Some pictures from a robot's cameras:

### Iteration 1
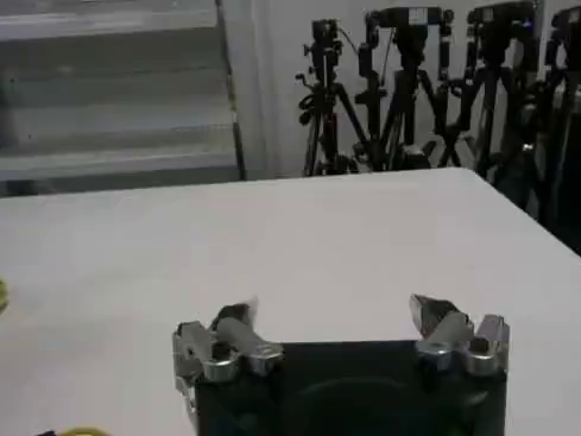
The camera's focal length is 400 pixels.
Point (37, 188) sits 1.6 metres from the camera.

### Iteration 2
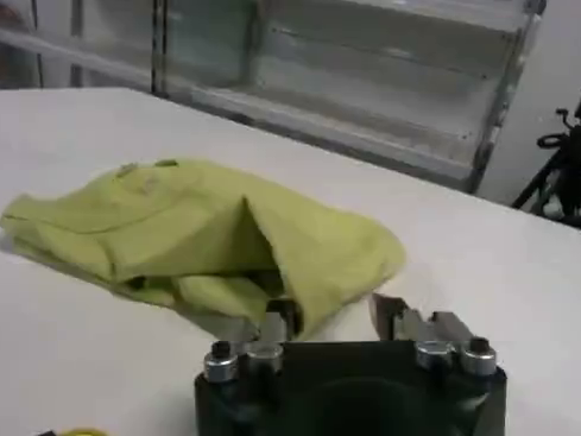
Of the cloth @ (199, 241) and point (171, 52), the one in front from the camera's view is the cloth @ (199, 241).
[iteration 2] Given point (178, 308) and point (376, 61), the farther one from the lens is point (376, 61).
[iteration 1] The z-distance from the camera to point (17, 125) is 1.5 metres.
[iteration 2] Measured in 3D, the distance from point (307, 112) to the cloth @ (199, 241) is 1.0 metres.
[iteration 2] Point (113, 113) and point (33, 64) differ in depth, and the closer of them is point (113, 113).
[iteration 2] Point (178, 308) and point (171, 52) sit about 1.1 metres from each other.
